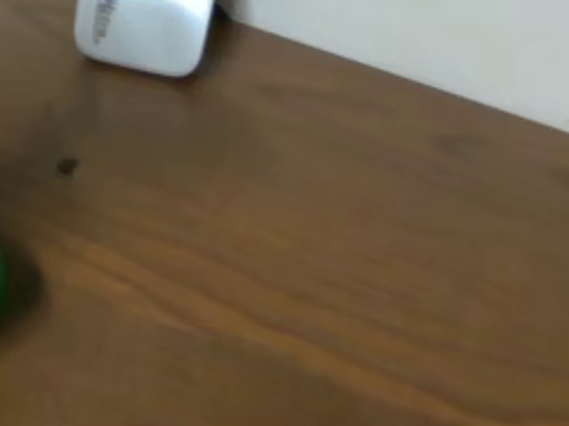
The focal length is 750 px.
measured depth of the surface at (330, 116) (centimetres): 52.0
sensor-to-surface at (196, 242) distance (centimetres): 38.1
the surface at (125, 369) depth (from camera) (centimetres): 30.9
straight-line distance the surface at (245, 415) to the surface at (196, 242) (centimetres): 10.4
